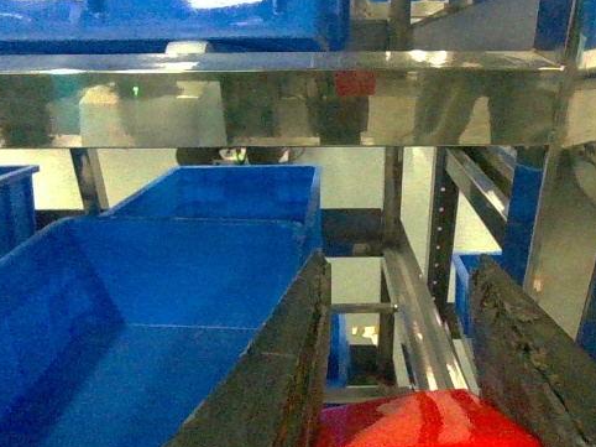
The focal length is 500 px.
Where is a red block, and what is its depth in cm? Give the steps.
Location: (425, 421)
Edge pixels: (319, 420), (513, 420)
Apparent span = 513 - 319 = 194 px
Actual span ~ 3.0 cm
Distance = focal length * actual span / apparent span = 500 * 3.0 / 194 = 7.7 cm
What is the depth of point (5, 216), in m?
1.010
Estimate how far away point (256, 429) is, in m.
0.061
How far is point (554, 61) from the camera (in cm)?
23.1
